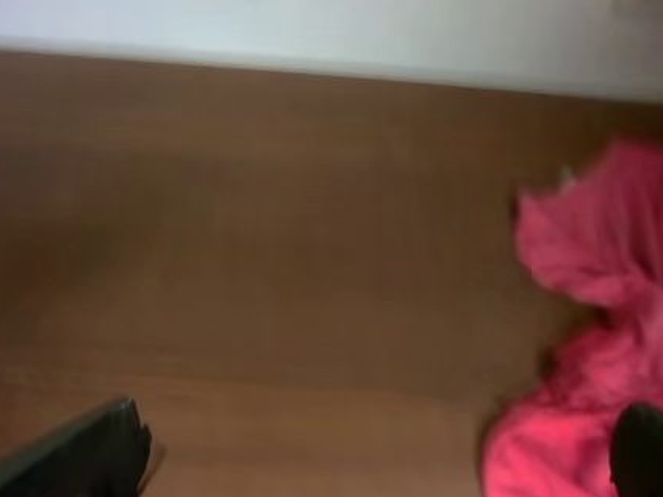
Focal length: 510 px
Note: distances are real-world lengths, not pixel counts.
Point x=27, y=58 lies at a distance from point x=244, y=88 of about 26.8 cm.
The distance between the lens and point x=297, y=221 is 54.8 cm.
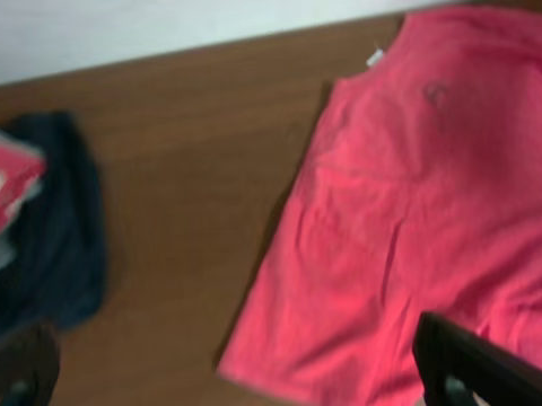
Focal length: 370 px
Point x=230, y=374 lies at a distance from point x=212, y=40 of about 42.0 cm.
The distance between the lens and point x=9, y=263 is 31.5 cm.
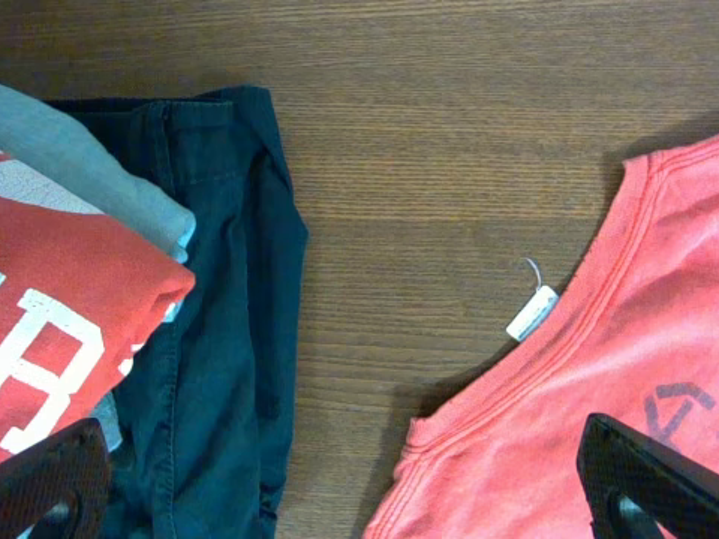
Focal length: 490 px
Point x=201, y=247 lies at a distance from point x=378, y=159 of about 10.5 cm.
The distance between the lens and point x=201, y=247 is 23.3 cm.
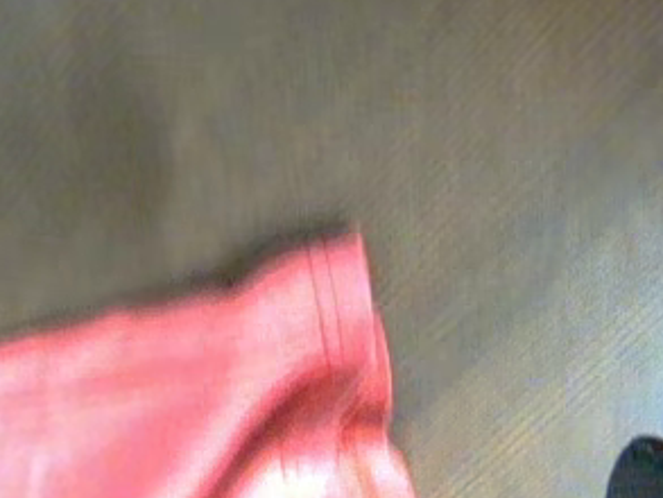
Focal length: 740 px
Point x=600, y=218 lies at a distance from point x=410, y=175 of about 6.4 cm.
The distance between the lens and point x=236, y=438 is 27.4 cm.
